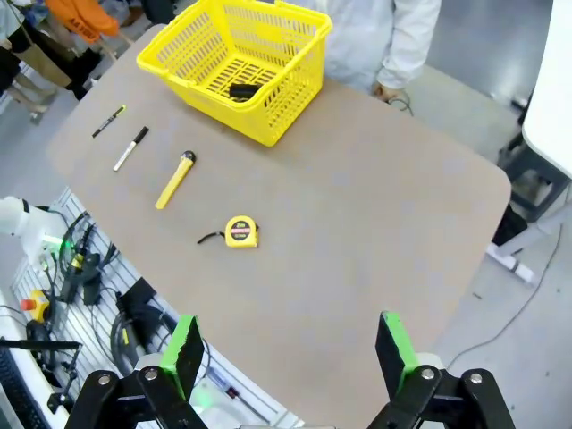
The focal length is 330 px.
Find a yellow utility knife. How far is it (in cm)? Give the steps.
Location: (188, 158)
Edges: (160, 208), (191, 152)
Size in the image = √((191 - 160)² + (208 - 152)²) = 64 px
True size ≈ 13.9 cm
Distance = focal length × true size / size in the image = 330 × 13.9 / 64 = 71.7 cm
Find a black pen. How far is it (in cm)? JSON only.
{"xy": [121, 109], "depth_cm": 81.1}
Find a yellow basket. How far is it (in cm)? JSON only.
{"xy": [221, 44], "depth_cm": 72.3}
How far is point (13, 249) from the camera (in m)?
1.83
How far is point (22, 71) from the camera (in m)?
2.53
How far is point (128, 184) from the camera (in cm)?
71.4
